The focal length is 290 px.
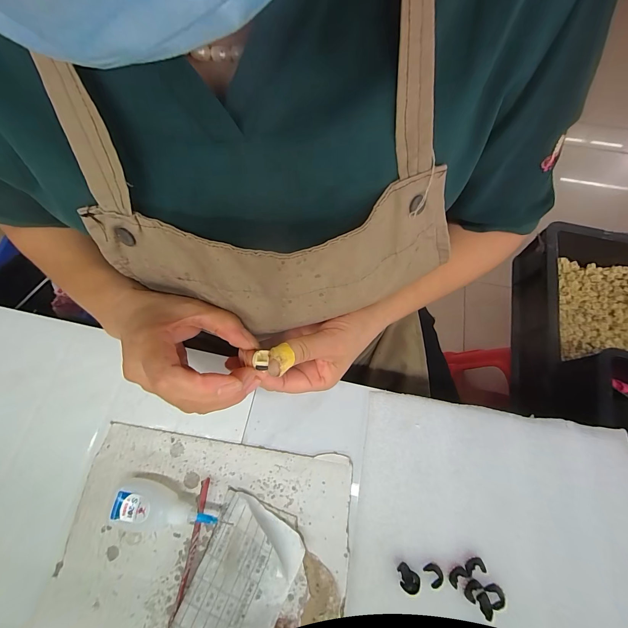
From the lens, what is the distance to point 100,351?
0.301 m

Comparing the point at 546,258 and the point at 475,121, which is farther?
the point at 546,258

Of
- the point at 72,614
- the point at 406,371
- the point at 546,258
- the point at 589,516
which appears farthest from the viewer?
the point at 546,258

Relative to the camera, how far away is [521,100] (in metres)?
0.169

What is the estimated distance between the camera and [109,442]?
27.0 cm

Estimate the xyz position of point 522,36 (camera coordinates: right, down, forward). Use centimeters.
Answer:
(10.4, -13.8, 14.6)

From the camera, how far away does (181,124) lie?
0.157m

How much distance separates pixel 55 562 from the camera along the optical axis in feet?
0.795

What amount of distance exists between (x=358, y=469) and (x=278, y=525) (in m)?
0.082

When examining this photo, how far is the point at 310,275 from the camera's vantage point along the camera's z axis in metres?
0.186

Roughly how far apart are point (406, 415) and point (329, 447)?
0.080 meters

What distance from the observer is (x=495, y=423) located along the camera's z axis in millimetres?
281

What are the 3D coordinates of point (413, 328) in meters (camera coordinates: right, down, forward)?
(0.146, 0.022, 0.432)

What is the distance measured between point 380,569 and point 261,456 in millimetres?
135

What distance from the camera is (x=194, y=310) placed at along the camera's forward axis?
0.723 feet

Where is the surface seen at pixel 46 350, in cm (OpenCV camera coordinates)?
(-27.2, 3.7, 29.9)

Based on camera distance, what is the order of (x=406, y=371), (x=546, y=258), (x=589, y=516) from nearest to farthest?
(x=589, y=516) → (x=406, y=371) → (x=546, y=258)

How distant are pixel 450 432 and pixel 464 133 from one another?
246 millimetres

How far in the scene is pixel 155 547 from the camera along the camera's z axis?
0.247 metres

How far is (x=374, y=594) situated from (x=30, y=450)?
0.329m

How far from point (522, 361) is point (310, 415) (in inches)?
20.24

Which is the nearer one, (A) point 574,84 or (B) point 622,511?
(A) point 574,84

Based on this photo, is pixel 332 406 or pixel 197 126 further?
pixel 332 406
